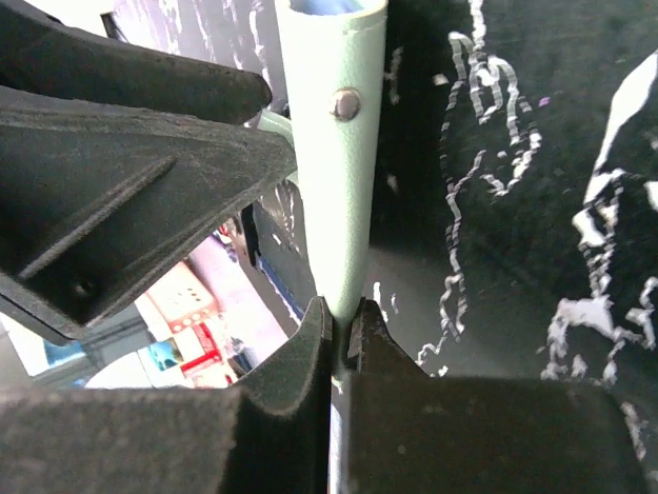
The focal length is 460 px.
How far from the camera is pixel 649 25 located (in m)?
0.067

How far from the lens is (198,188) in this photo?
0.138 meters

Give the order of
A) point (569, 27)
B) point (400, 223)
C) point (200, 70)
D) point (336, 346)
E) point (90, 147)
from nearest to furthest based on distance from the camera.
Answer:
point (569, 27) → point (336, 346) → point (90, 147) → point (400, 223) → point (200, 70)

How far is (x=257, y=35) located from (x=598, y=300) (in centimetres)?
17.7

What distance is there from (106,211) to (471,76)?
101mm

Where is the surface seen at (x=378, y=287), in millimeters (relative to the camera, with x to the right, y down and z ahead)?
(21, 17, 189)

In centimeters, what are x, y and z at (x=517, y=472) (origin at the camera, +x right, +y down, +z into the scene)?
(1.2, 1.4, 2.8)

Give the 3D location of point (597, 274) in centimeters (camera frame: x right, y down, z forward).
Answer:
(5.7, 0.6, 9.2)

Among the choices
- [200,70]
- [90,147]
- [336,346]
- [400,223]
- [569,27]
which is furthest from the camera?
[200,70]

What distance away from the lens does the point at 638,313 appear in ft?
0.282

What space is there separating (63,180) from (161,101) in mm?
75

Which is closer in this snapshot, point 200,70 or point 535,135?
point 535,135

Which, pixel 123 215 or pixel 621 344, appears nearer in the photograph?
pixel 621 344

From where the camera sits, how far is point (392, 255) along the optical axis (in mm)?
169

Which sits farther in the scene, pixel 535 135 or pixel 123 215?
pixel 123 215

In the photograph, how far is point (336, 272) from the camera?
0.365 ft

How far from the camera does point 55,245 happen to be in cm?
12.8

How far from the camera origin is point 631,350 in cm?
9.0

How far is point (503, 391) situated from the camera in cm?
3.2

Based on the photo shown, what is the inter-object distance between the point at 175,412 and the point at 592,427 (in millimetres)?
29

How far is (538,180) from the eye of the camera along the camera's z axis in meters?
0.097

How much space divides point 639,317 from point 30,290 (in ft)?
0.480
